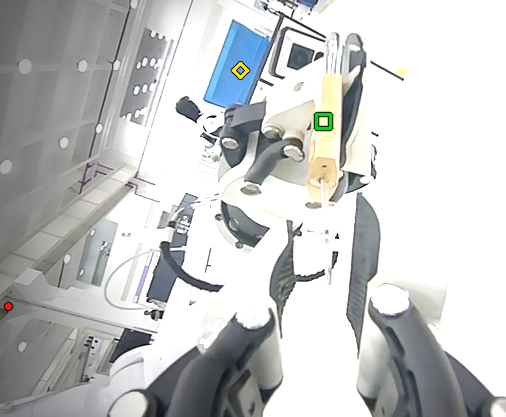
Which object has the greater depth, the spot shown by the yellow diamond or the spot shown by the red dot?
the spot shown by the red dot

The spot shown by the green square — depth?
0.13 metres

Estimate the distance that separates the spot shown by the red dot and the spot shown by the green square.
5.41 metres

